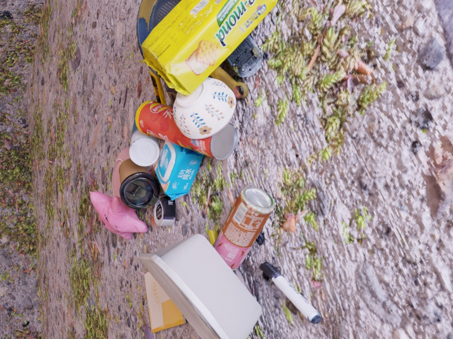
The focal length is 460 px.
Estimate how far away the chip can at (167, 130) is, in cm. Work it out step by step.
Edges: (135, 114), (236, 145)
True size across the view ~ 19.9 cm
Apparent size = sqrt((236 - 135)**2 + (145 - 114)**2) = 106 px
Distance from the camera = focal length * true size / apparent size = 460 * 19.9 / 106 = 86.4 cm
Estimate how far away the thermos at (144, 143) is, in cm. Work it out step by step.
Edges: (135, 124), (135, 164)
True size across the view ~ 9.1 cm
Apparent size = 164 - 124 = 40 px
Distance from the camera = focal length * true size / apparent size = 460 * 9.1 / 40 = 104.7 cm
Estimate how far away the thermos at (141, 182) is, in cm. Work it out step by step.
Edges: (128, 158), (128, 206)
True size across the view ~ 11.3 cm
Apparent size = 206 - 158 = 48 px
Distance from the camera = focal length * true size / apparent size = 460 * 11.3 / 48 = 108.3 cm
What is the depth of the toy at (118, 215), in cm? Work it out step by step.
Edges: (90, 191), (141, 232)
True size across the view ~ 17.6 cm
Apparent size = sqrt((141 - 90)**2 + (232 - 191)**2) = 65 px
Distance from the camera = focal length * true size / apparent size = 460 * 17.6 / 65 = 124.6 cm
